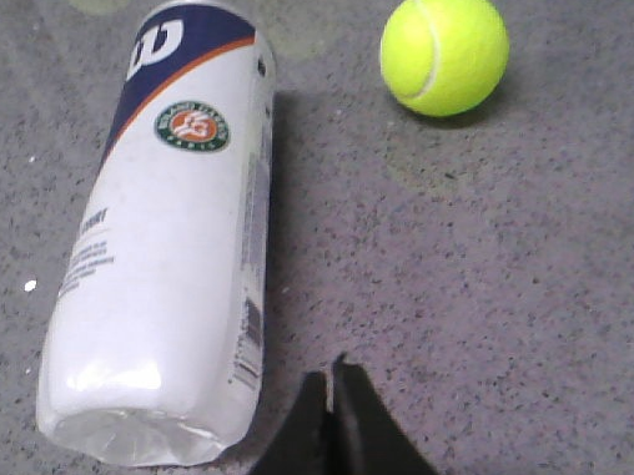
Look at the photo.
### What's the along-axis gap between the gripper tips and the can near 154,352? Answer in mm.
About 57 mm

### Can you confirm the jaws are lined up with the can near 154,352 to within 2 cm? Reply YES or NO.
NO

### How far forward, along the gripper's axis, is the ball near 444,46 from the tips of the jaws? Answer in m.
About 0.209 m

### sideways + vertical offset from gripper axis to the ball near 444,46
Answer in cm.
Right: 5.6 cm; up: 5.8 cm

